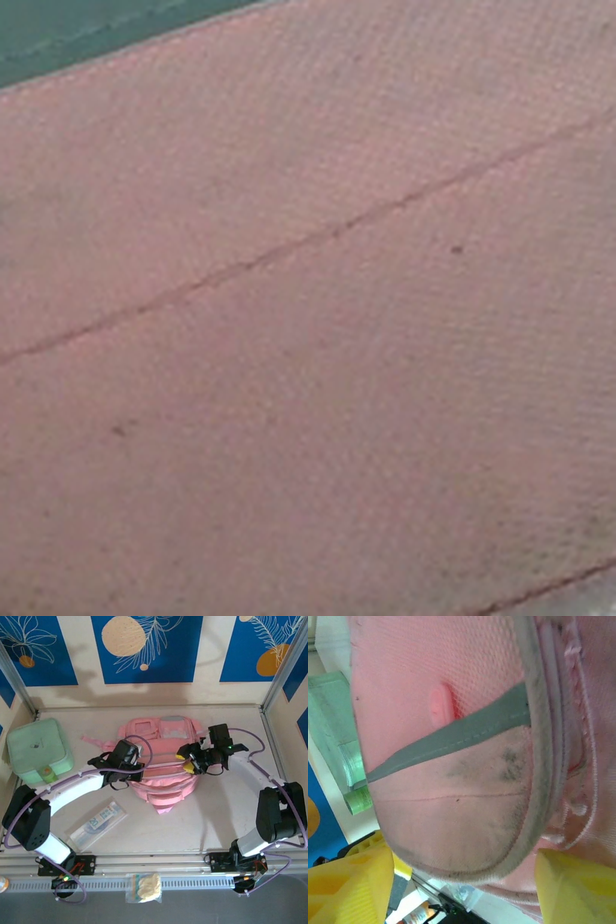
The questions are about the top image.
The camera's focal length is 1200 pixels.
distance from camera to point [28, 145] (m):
0.09
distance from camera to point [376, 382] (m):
0.09
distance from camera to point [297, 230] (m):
0.10
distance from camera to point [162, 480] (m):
0.09
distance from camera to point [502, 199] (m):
0.10
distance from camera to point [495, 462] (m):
0.09
